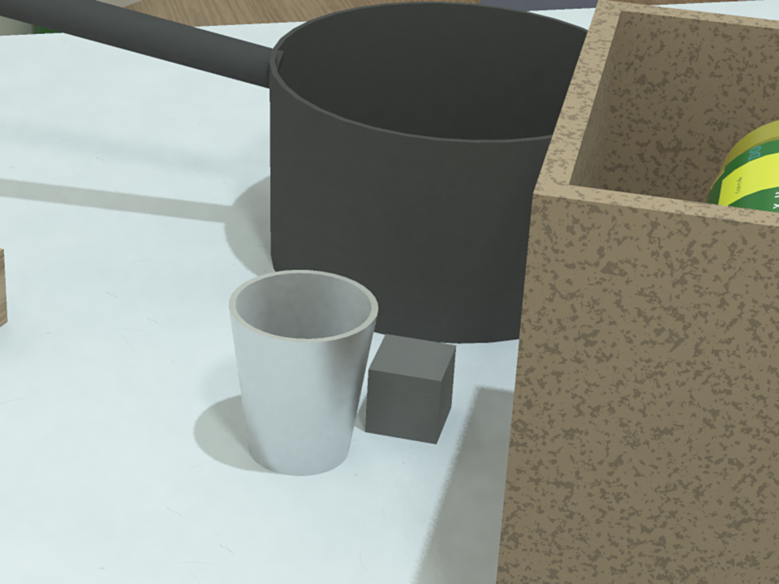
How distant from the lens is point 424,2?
3.609ft

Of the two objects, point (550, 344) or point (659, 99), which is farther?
point (659, 99)

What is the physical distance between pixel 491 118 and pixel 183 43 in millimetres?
205

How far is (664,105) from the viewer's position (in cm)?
81.1

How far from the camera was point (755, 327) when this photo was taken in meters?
0.639

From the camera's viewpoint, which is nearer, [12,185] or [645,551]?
[645,551]

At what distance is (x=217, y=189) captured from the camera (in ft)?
3.717

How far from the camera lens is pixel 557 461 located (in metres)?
0.680

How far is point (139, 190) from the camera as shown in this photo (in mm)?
1127

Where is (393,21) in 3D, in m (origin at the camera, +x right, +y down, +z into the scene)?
(0.003, -0.156, 1.099)

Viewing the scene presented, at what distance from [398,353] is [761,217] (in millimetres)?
307

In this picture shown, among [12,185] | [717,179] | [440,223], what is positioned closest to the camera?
[717,179]

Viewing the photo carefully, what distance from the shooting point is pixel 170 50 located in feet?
3.343

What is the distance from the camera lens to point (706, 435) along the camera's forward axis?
0.662 m

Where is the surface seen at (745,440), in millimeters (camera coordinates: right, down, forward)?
(123, 51, 660)

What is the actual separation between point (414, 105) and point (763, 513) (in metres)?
0.506

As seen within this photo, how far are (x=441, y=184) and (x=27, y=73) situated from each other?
441mm

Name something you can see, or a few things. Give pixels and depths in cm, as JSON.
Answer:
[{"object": "cube", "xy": [410, 388], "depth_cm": 88.9}, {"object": "pot", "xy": [379, 183], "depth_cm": 94.9}]
